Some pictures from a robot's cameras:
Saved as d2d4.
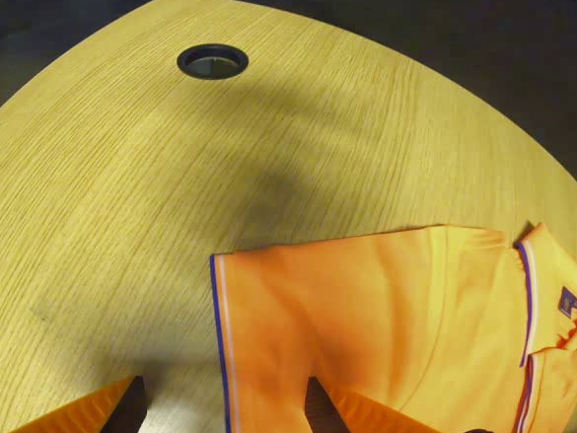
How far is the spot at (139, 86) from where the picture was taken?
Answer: 7.7 inches.
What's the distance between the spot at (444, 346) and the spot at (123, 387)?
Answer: 7.2 inches.
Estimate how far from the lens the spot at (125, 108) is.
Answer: 7.2 inches.
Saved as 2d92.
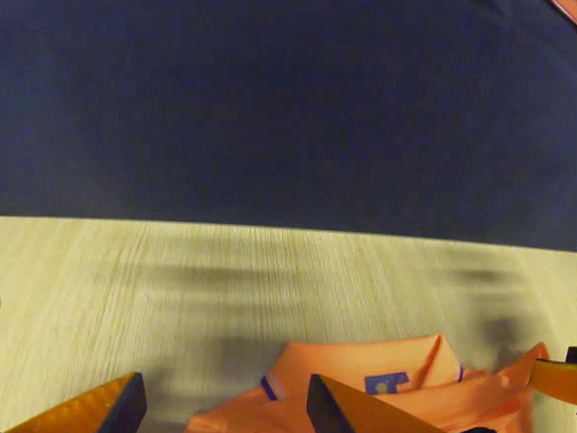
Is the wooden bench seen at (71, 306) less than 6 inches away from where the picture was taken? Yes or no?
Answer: No.
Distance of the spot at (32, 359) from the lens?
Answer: 6.3 inches.
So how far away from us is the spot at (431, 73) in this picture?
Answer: 7.8 inches.
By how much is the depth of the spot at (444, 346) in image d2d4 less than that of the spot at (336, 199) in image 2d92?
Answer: 5.2 inches.
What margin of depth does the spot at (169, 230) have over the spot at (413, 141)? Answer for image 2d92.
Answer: 2.1 inches.
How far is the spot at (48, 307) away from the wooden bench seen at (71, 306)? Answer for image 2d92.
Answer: 0.9 inches.
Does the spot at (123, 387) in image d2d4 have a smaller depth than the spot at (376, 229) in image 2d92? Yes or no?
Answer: Yes.
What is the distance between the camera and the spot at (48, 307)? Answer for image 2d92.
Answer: 8.0 inches.
